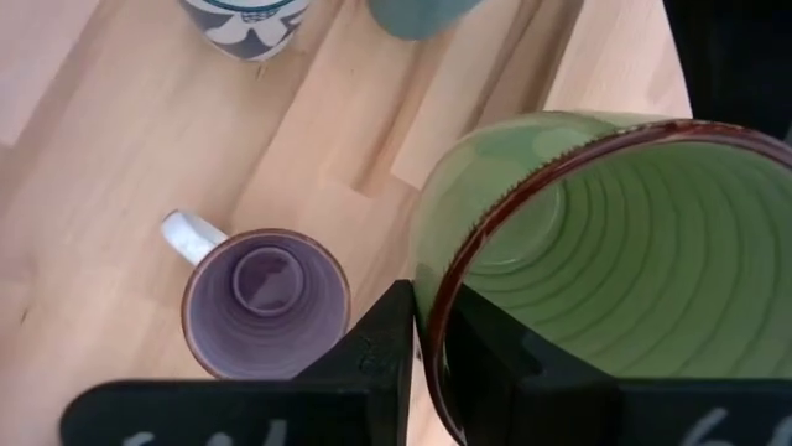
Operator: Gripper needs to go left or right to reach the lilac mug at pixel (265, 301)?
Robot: For the lilac mug at pixel (265, 301), it's left.
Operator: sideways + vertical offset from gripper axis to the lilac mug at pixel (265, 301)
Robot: The gripper should go 10.8 centimetres left and 10.4 centimetres down.
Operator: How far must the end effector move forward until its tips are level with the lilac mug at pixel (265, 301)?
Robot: Roughly 16.6 centimetres.
